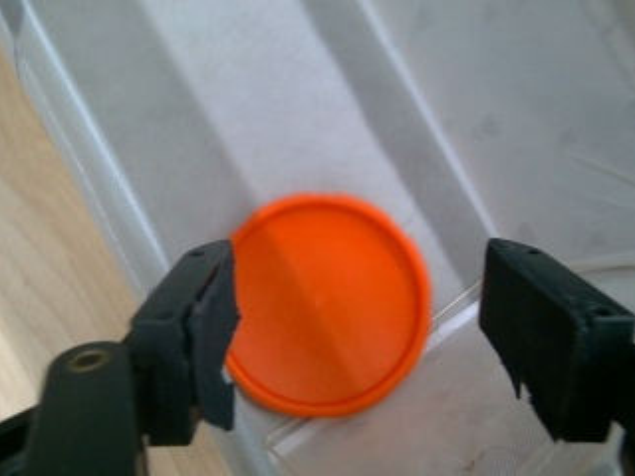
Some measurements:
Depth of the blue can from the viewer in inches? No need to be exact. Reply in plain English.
I can't find the blue can in this picture.
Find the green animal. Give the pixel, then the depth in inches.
I can't spot any green animal.
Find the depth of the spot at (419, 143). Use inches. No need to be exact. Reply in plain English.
Close to 15 inches.
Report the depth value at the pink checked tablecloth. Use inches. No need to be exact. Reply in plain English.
I can't answer that: there isn't a pink checked tablecloth in the photo.
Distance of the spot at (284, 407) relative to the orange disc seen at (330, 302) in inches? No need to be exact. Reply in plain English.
They're about 3 inches apart.
